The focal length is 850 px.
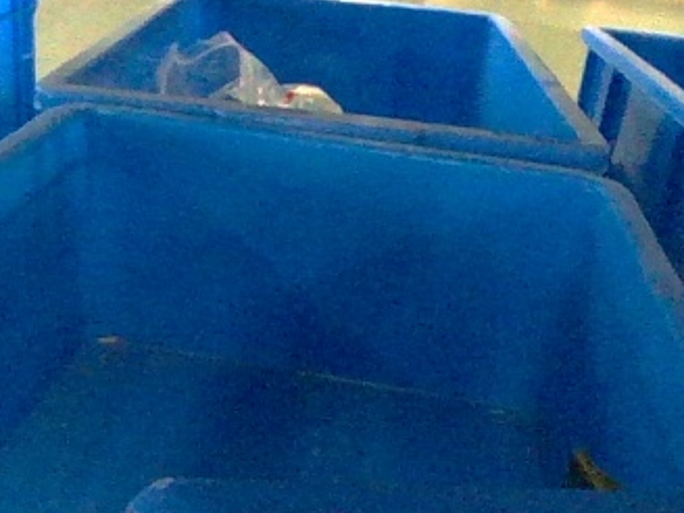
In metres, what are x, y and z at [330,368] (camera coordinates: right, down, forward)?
(-0.008, 0.072, 0.532)

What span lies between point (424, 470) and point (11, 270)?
0.810 feet

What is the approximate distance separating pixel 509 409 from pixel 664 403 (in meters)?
0.20

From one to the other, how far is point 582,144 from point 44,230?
0.31 metres

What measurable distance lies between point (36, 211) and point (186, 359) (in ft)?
0.47

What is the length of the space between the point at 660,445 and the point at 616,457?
0.05 metres

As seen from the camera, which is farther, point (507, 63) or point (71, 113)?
point (507, 63)

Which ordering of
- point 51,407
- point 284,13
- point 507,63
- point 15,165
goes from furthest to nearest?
point 284,13
point 507,63
point 51,407
point 15,165

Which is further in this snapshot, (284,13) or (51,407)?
(284,13)

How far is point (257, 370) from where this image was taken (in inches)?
20.97

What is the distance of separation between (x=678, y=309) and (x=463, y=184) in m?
0.17

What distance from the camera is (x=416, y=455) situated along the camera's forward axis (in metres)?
0.48

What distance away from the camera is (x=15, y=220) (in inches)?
16.40

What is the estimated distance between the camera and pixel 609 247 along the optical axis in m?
0.43

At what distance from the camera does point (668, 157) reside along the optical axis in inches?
26.31

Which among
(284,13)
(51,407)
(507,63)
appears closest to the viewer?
(51,407)

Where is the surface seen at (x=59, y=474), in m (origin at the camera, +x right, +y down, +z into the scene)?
(-0.149, 0.115, 0.428)

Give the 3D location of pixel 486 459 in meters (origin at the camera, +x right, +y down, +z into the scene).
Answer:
(0.082, 0.116, 0.477)

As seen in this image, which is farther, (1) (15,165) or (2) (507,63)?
(2) (507,63)

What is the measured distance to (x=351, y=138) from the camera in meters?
0.49

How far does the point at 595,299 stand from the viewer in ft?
1.41

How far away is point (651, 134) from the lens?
0.71m

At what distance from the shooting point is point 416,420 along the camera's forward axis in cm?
50.5
